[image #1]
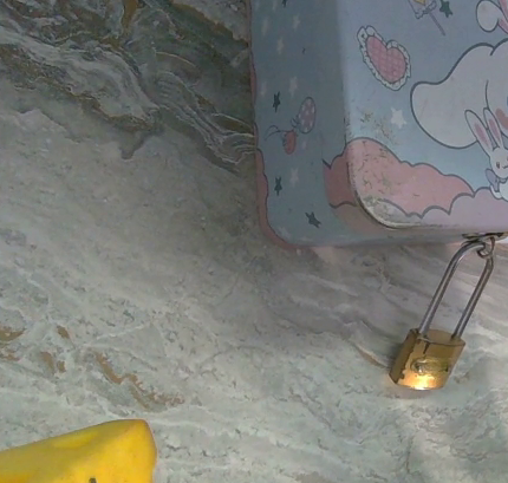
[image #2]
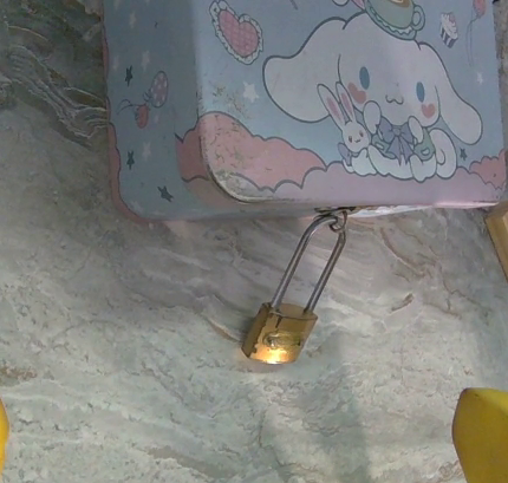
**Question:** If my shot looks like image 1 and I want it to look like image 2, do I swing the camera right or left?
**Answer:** right

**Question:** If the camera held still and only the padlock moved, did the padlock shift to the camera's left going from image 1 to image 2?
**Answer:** yes

